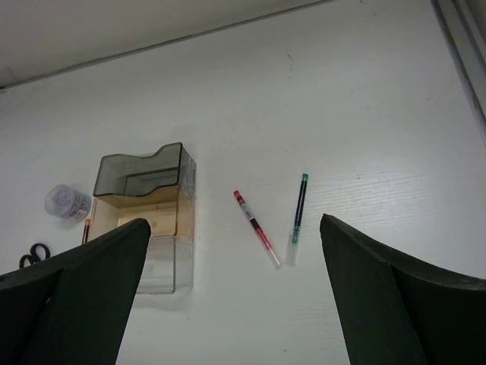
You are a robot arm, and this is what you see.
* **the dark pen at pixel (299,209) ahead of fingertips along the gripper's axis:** 19 cm
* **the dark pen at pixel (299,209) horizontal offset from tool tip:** right by 9 cm
